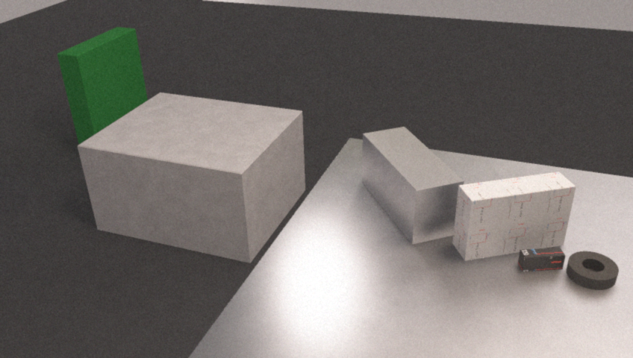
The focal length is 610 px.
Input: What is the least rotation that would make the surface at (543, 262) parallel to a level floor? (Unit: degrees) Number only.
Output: 90
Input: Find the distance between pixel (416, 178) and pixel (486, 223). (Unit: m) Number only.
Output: 0.13
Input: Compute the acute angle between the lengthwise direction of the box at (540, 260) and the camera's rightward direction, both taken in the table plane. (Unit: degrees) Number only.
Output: 3
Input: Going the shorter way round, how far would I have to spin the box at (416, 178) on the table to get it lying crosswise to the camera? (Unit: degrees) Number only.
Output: 72
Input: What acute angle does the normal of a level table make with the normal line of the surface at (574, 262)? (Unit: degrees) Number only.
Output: 0
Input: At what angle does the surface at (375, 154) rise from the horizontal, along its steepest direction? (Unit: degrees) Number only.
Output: 89
